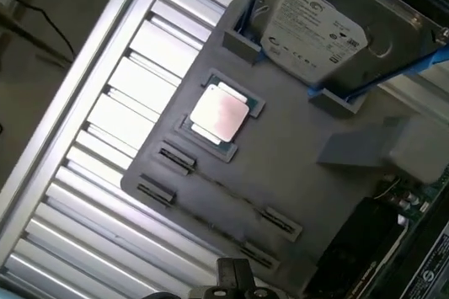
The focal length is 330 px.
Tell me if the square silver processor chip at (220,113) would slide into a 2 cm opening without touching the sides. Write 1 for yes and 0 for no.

0

